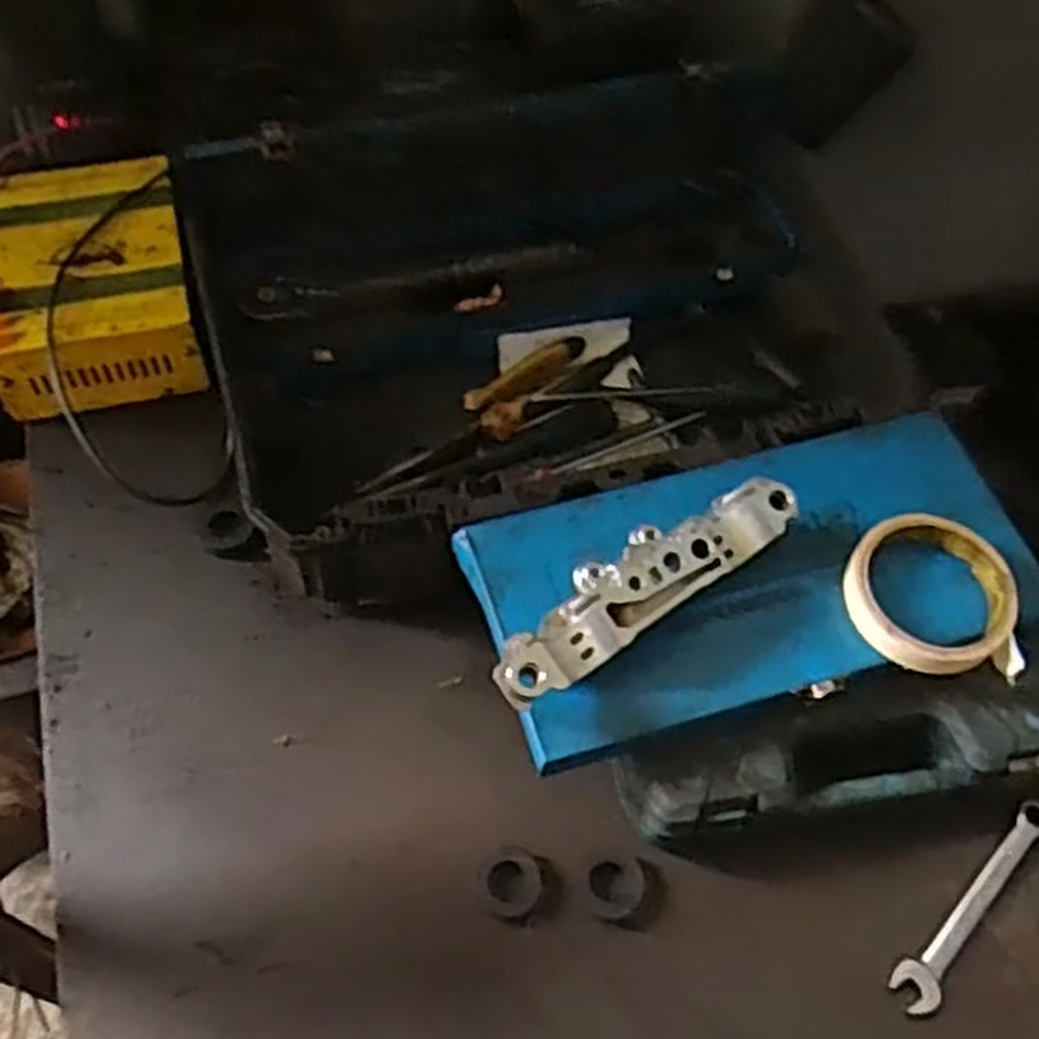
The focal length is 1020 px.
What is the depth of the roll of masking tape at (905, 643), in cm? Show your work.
Edges: (842, 597), (1018, 597)
Physical size ≈ 9.7 cm
Size in the image = 1018 − 842 = 176 px
Depth = focal length × physical size ÷ size in the image = 1020 × 9.7 ÷ 176 = 56.2 cm
